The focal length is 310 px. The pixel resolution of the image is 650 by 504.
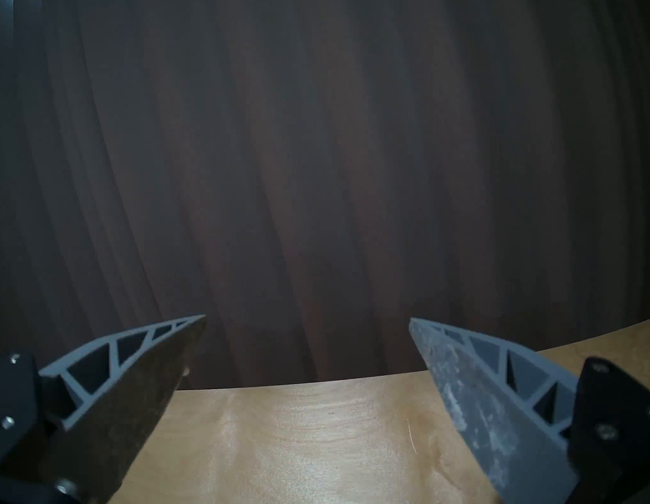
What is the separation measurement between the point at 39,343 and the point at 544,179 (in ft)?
6.347

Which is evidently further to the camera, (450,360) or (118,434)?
(450,360)

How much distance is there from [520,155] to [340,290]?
0.557 metres

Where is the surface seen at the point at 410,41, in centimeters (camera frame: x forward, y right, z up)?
(64.1, 19.7, 47.3)

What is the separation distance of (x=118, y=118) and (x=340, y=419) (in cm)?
98.1

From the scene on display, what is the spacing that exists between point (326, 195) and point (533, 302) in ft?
2.001

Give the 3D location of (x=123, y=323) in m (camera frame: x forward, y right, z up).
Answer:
(1.020, -0.713, -0.261)

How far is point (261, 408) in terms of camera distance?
0.321 meters

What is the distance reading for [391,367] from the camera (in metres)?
0.913

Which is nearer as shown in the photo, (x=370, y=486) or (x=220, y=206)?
(x=370, y=486)

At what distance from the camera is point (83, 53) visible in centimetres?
75.8

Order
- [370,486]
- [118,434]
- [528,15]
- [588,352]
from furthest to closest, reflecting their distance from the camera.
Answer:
[528,15], [588,352], [370,486], [118,434]

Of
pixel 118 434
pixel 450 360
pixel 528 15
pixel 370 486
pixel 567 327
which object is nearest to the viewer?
pixel 118 434

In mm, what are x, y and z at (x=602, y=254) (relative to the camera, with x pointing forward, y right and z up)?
(716, 717, -13)

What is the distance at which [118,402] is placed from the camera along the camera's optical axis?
6.4 cm

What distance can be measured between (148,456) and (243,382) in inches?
30.76

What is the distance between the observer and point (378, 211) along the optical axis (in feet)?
2.537

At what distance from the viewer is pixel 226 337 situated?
970 millimetres

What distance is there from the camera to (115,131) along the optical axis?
0.820 m

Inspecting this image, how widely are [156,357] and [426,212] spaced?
74.8 cm

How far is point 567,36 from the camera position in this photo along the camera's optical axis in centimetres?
58.0

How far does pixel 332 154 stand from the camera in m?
0.749

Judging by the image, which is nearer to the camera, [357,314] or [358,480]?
[358,480]
